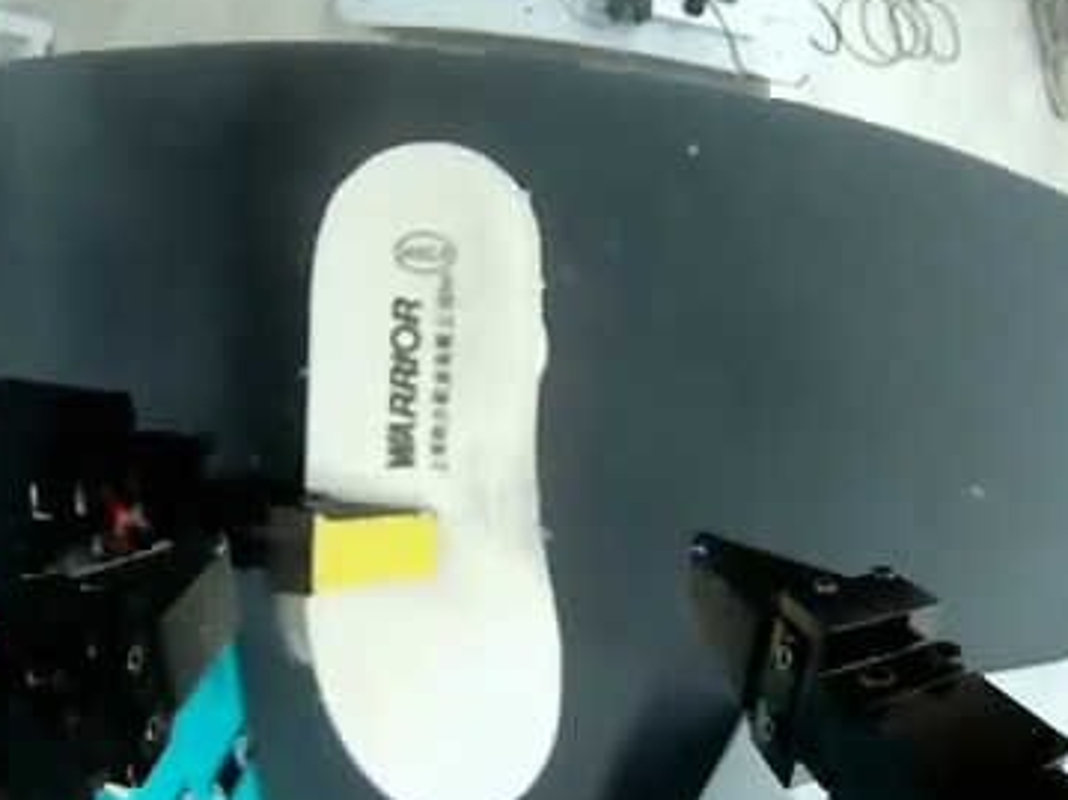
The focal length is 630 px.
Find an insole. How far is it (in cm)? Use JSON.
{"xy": [423, 465], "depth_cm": 18.4}
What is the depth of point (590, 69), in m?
0.310
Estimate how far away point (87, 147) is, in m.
0.371
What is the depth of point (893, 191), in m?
0.289
